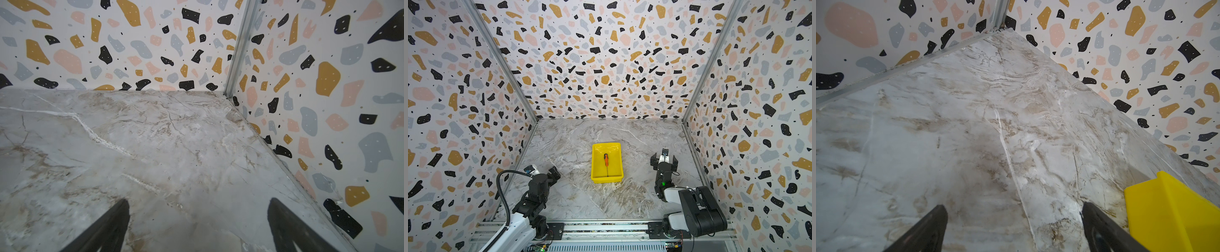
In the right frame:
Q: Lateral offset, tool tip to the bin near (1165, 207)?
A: 9.0 in right
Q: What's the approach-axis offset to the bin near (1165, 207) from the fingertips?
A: 3.1 in
